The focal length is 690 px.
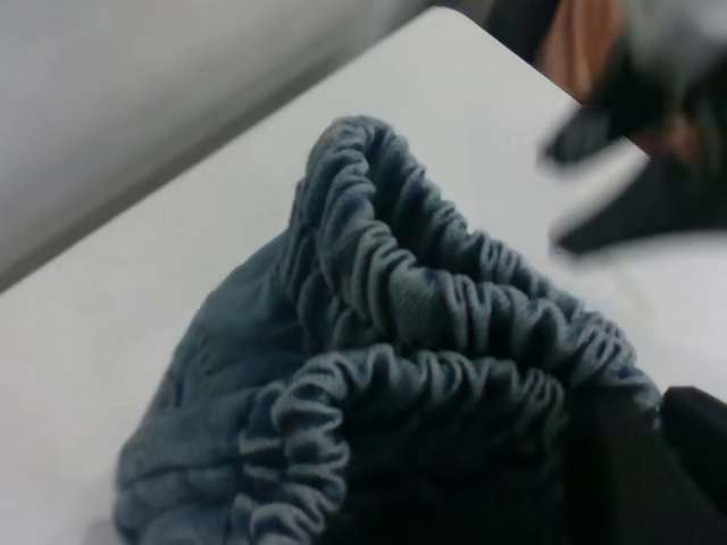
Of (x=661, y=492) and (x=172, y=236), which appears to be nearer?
(x=661, y=492)

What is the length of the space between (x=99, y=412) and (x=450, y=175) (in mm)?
400

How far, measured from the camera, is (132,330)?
51.8 centimetres

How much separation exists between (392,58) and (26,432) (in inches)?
21.28

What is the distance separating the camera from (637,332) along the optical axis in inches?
25.73

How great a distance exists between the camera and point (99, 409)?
18.90 inches

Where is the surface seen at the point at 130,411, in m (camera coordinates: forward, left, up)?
(0.485, 0.167, -0.091)

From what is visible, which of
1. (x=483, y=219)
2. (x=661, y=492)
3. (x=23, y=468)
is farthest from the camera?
(x=483, y=219)

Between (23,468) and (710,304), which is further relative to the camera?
(710,304)

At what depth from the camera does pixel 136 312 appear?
1.729 feet

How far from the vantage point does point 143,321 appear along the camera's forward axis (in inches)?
20.65

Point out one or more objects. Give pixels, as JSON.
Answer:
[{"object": "gathered elastic waistband", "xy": [454, 307]}]

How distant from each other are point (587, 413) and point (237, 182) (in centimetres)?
54.5

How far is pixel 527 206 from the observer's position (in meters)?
0.710

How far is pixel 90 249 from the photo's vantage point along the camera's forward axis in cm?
54.7

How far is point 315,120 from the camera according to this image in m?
0.696

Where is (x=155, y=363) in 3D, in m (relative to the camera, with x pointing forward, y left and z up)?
(0.508, 0.157, -0.061)

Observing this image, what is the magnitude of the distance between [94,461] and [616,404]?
423 mm
